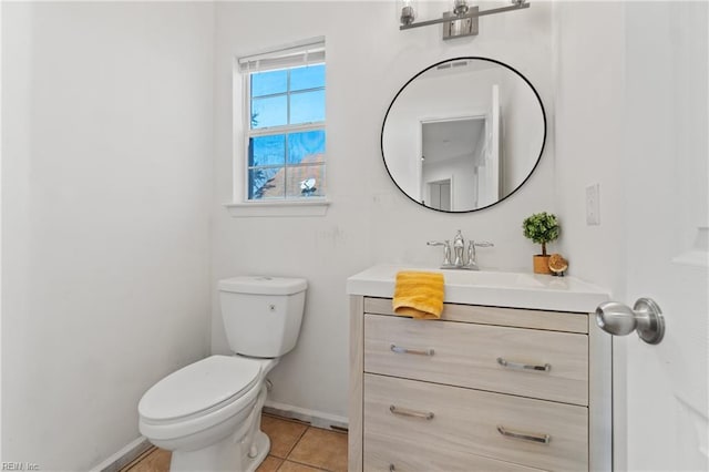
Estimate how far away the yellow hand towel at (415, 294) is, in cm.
103.0
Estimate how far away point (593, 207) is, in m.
0.985
